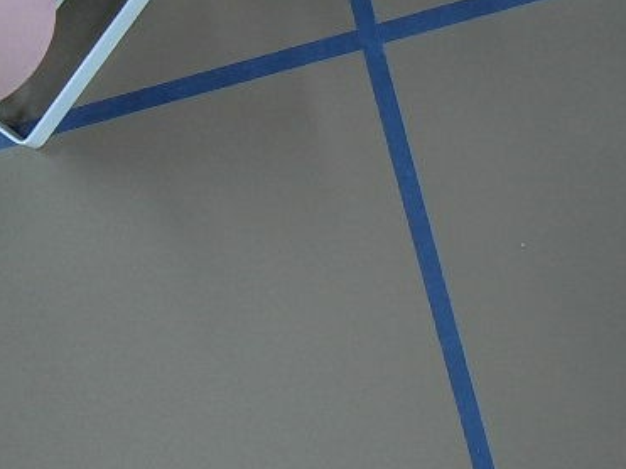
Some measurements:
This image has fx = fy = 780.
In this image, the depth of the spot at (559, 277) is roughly 14.3 inches.
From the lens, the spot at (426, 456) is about 14.6 inches away.
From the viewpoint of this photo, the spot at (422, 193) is 14.7 inches away.
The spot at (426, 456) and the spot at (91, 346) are 6.7 inches apart.
